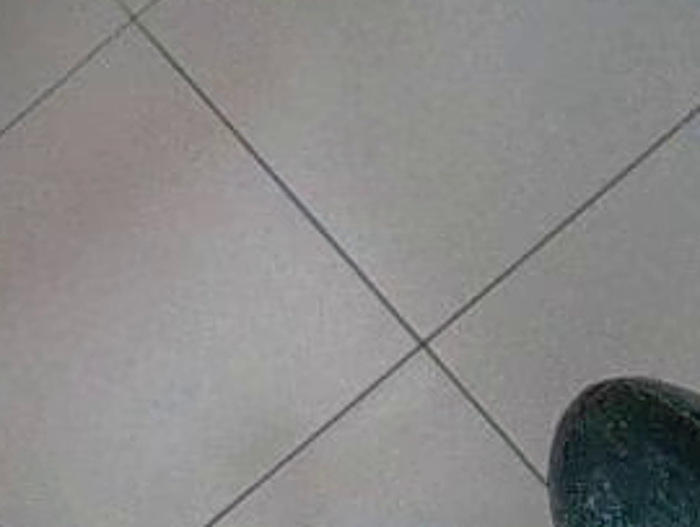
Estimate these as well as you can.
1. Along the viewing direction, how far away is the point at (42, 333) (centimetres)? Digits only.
71.6
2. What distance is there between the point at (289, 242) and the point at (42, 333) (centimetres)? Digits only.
18.6
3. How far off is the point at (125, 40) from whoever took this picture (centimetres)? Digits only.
75.1
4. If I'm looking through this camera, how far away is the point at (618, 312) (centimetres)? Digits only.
73.9
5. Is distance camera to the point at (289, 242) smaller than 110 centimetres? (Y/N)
Y
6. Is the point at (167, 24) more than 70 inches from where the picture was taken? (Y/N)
N
